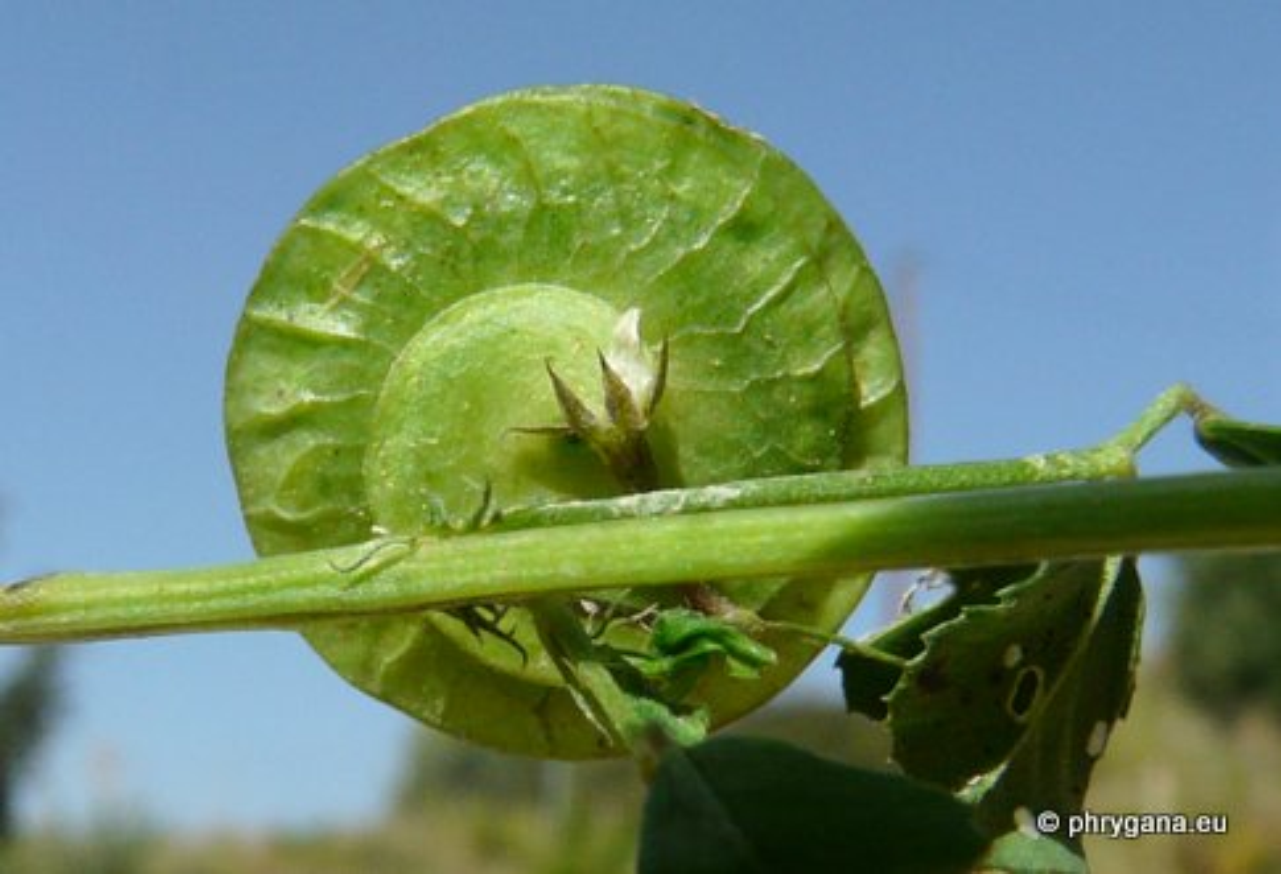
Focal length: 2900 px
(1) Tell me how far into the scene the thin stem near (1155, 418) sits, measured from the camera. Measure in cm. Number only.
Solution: 6.3
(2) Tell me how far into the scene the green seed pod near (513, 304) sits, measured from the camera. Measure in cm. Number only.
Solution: 6.6
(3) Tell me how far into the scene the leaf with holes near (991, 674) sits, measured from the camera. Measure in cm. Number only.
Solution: 6.5
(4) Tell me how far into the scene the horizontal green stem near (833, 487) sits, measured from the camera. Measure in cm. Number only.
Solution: 5.6
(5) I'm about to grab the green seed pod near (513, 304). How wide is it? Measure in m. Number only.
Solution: 0.015
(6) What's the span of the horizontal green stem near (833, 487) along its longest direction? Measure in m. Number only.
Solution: 0.012
